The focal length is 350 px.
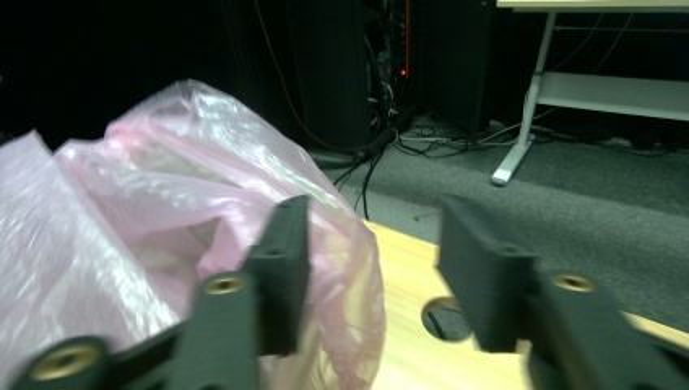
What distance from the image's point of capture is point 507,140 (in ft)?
6.060

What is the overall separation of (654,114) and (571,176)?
0.376 meters

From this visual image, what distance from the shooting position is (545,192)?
58.54 inches

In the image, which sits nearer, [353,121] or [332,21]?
[332,21]

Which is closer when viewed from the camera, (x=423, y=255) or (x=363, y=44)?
(x=423, y=255)

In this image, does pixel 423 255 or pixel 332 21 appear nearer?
pixel 423 255

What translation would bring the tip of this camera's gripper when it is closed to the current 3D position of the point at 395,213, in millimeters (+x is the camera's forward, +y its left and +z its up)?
(1353, -206, -71)

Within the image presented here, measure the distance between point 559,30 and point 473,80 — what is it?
0.397m

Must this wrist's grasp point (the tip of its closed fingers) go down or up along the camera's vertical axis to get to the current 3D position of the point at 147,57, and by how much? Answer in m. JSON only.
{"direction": "up", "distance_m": 0.504}

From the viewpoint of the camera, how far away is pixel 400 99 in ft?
6.401

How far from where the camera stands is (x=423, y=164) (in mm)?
1744

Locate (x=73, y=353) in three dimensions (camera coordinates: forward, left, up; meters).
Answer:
(0.053, 0.041, -0.024)

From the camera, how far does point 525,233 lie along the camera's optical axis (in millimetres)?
1308

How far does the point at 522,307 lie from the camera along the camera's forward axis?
7.3cm

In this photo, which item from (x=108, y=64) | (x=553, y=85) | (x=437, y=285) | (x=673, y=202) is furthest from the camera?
(x=553, y=85)

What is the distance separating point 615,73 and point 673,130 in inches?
15.49

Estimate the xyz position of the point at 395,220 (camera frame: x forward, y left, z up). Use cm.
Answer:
(143.5, -21.0, -10.2)

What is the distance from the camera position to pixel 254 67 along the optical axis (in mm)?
1393

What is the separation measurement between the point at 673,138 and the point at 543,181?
651mm

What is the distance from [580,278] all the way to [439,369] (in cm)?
25.8

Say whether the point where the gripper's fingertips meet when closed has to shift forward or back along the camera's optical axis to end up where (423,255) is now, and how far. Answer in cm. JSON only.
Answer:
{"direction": "forward", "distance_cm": 28.1}

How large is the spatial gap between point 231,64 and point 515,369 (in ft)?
4.514

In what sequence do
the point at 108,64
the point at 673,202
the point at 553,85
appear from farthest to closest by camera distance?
1. the point at 553,85
2. the point at 673,202
3. the point at 108,64

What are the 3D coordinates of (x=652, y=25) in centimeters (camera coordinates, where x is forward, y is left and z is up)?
(136.9, -120.1, 66.1)

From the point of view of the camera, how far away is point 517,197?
1.478 metres

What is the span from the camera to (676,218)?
1289 mm

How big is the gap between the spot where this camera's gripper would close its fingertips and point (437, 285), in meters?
0.275
